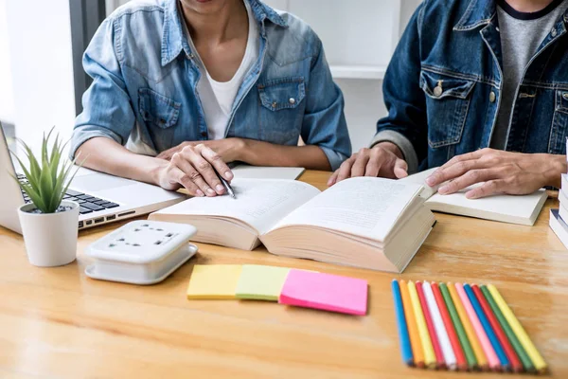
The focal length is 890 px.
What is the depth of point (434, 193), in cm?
128.2
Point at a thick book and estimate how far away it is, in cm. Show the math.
Pixel: (314, 220)
Endpoints: (152, 214), (431, 225)
Apparent size = sqrt((431 - 152)**2 + (225 - 214)**2) = 279 px
Actual size ~ 34.0 cm
Depth = focal length * actual size / apparent size = 890 * 34.0 / 279 = 108.5 cm
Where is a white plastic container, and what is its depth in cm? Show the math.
Pixel: (141, 252)
Endpoints: (85, 269), (196, 231)
Apparent size = sqrt((196 - 85)**2 + (269 - 231)**2) = 117 px
Actual size ~ 13.0 cm
Depth = focal length * actual size / apparent size = 890 * 13.0 / 117 = 98.9 cm
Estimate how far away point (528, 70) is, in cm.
153.1
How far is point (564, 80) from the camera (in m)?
1.53
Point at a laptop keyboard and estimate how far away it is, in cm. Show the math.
Pixel: (79, 198)
Endpoints: (18, 179), (117, 206)
Apparent size = sqrt((117 - 18)**2 + (206 - 179)**2) = 103 px
Actual size ~ 13.7 cm
Depth = focal length * actual size / apparent size = 890 * 13.7 / 103 = 118.4 cm
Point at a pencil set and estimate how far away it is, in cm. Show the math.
Pixel: (462, 329)
Endpoints: (396, 306), (545, 363)
Apparent size = sqrt((545 - 396)**2 + (363 - 306)**2) = 160 px
Actual size ~ 15.6 cm
Depth = focal length * actual size / apparent size = 890 * 15.6 / 160 = 86.8 cm
